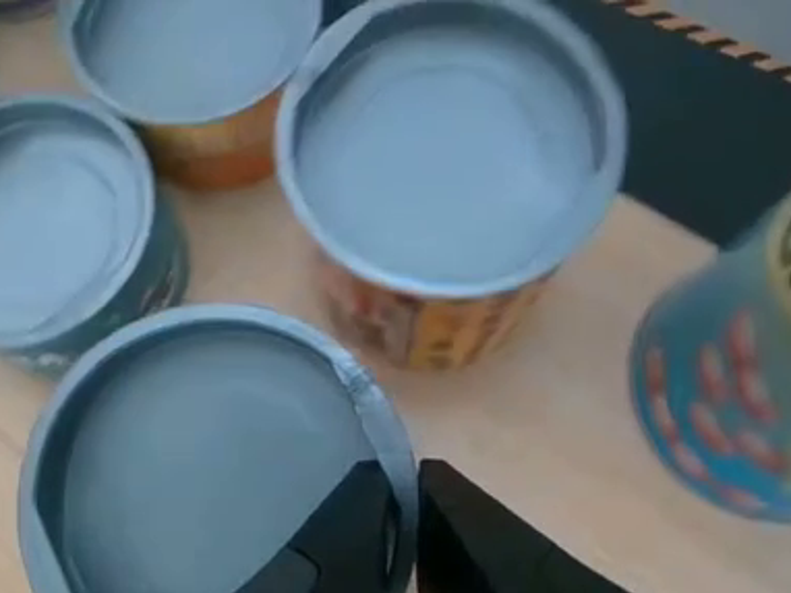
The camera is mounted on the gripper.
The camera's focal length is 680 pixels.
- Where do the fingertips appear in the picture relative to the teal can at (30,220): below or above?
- Below
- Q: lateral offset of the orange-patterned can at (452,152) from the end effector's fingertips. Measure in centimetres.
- 1.0 cm to the right
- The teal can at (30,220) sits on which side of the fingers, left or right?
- Left
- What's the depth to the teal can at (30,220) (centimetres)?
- Approximately 16.0 cm
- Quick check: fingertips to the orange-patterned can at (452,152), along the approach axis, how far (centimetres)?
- Approximately 3.7 cm
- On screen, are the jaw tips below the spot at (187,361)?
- Yes
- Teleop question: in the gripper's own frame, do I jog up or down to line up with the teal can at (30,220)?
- Up
